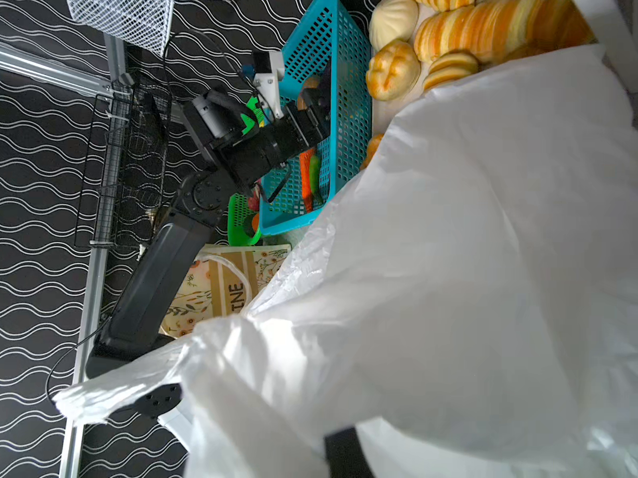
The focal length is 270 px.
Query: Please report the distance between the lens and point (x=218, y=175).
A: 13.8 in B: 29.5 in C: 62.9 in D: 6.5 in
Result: A
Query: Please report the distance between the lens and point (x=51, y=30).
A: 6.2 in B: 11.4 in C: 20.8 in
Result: C
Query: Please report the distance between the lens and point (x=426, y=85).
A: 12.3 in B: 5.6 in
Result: A
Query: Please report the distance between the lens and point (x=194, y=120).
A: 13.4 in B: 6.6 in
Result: A
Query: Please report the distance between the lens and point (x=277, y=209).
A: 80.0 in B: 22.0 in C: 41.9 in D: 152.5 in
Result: B
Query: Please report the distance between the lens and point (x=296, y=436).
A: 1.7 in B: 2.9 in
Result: B
